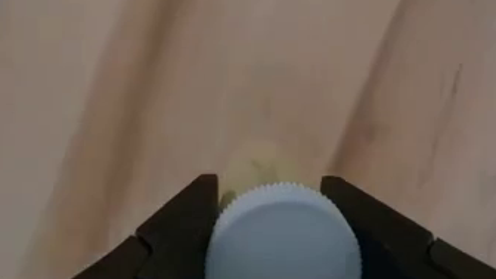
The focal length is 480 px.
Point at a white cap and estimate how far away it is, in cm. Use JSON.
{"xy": [282, 262], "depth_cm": 7.7}
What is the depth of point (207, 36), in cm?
17.9
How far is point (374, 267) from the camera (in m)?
0.07
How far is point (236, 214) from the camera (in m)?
0.08
